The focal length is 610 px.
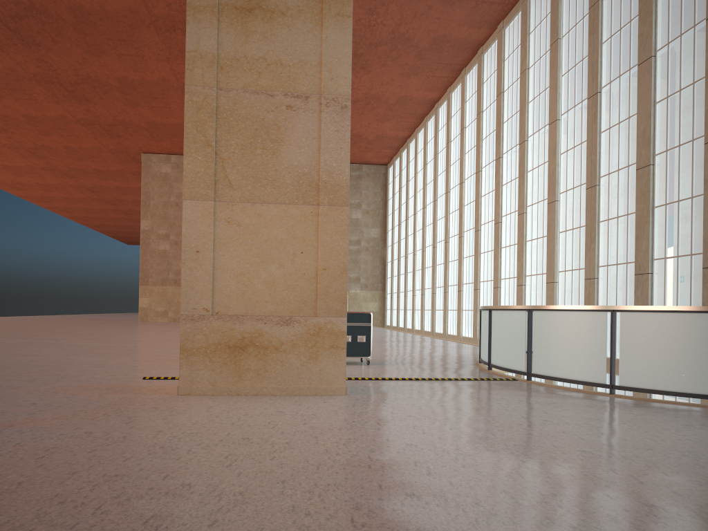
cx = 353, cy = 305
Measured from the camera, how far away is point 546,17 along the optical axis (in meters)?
27.8

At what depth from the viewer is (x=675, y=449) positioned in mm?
7301

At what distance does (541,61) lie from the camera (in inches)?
1115

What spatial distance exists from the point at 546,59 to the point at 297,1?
19.9 metres

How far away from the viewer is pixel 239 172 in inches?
441

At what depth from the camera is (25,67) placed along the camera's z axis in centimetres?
4072

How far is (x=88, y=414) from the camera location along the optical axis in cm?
891

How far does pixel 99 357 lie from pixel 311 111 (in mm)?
11271

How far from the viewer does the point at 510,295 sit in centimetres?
3148

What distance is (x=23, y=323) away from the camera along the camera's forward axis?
50783mm

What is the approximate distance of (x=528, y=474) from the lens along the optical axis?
19.8ft

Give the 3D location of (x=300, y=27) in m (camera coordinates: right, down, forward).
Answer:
(-0.99, -5.16, 11.35)

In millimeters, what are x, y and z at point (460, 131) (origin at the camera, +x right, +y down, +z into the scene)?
(7059, -11613, 40697)

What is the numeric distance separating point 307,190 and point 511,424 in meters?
5.58

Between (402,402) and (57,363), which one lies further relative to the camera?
(57,363)

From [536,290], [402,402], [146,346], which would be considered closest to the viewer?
[402,402]

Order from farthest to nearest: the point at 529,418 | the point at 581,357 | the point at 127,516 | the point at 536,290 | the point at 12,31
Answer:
the point at 12,31 → the point at 536,290 → the point at 581,357 → the point at 529,418 → the point at 127,516

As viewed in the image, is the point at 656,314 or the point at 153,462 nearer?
the point at 153,462

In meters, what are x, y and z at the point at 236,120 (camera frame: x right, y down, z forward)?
(-2.14, -3.38, 11.19)

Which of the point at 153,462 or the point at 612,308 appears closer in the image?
the point at 153,462

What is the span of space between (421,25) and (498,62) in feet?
15.4

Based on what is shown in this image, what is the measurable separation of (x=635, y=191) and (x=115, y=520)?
67.3 feet

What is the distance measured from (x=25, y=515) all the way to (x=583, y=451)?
5688mm
